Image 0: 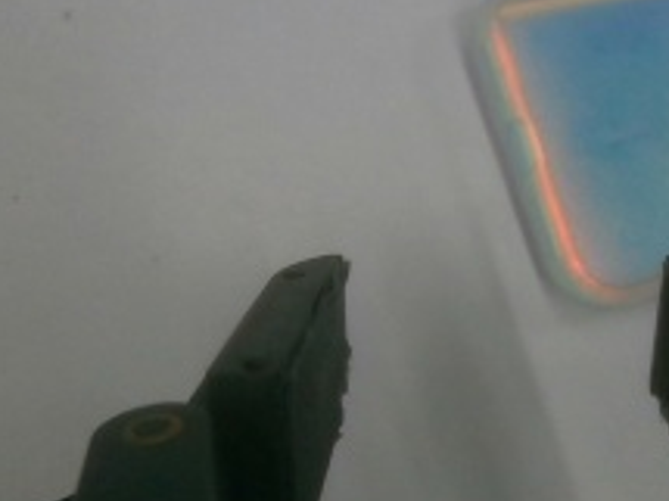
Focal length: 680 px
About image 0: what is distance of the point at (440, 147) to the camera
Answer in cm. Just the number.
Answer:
14.4
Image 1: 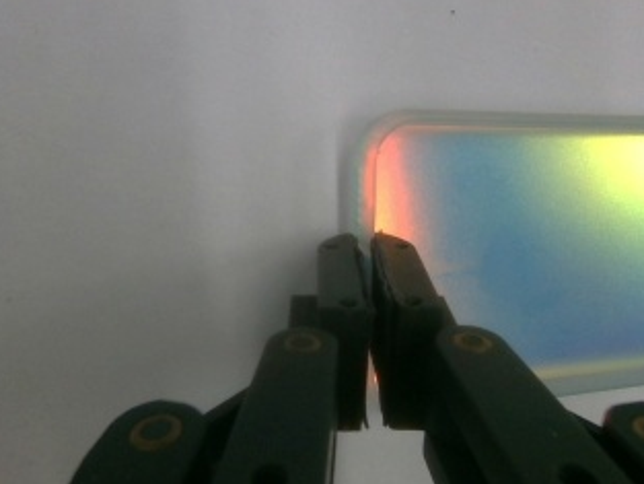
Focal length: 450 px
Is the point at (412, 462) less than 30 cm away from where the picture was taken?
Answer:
yes
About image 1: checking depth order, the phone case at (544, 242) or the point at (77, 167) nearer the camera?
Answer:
point at (77, 167)
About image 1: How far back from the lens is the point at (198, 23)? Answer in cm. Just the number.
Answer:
9.8
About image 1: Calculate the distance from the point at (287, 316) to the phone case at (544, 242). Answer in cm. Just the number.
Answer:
7.6
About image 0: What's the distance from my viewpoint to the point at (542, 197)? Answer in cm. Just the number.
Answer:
14.2
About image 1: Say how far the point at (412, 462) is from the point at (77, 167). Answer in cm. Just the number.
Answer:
11.6
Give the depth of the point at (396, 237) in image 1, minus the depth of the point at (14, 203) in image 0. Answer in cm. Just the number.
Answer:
-4.4
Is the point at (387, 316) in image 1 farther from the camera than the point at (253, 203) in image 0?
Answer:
no
